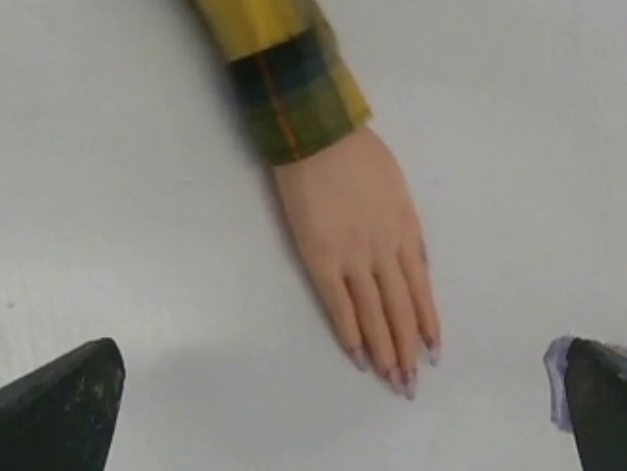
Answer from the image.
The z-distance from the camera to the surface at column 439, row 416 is 46.8 centimeters.
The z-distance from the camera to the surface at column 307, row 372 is 40.9 centimeters.
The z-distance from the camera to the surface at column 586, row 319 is 58.2 centimeters.
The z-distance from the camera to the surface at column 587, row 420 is 13.3 centimeters.
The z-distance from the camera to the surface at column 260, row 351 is 39.1 centimeters.
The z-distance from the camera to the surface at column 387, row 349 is 43.0 centimeters.
